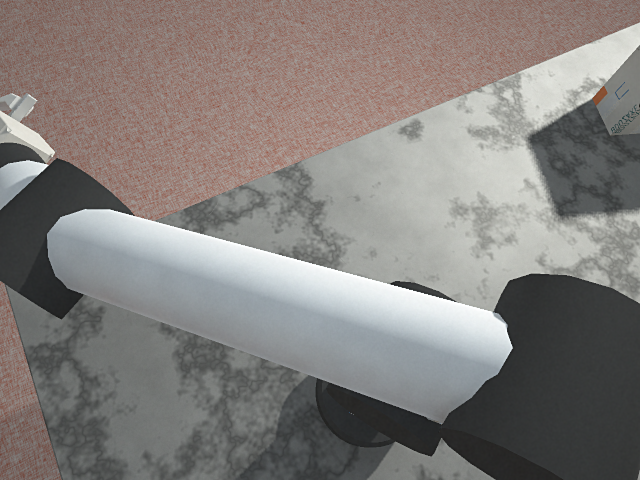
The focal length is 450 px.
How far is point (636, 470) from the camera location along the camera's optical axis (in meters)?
0.179

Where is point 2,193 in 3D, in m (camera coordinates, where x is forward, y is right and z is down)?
(0.320, -0.224, -0.033)

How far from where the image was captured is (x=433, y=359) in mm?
205

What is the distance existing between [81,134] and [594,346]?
179.7 cm

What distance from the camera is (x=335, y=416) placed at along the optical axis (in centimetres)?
41.6

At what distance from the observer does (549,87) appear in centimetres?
65.6

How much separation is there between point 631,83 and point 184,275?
620 mm

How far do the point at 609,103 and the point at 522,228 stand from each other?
238 mm

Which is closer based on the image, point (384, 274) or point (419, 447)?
point (419, 447)

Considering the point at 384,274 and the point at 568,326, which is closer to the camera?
the point at 568,326

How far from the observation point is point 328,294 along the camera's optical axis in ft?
0.754

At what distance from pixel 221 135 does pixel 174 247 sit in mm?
1497

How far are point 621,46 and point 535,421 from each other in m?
0.751

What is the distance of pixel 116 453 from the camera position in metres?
0.421

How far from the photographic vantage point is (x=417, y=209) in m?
0.554

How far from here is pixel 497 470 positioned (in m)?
0.212

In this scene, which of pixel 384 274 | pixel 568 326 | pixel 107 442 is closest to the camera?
pixel 568 326

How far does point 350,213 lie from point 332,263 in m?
0.069

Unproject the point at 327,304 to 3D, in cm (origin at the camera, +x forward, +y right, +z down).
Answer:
(22.7, 0.4, 3.2)

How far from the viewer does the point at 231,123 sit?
170.7 cm

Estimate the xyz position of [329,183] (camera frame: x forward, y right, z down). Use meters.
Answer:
(0.560, 0.012, -0.070)

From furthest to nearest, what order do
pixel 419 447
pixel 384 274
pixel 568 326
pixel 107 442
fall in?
pixel 384 274
pixel 107 442
pixel 419 447
pixel 568 326

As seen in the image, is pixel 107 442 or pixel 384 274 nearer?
pixel 107 442
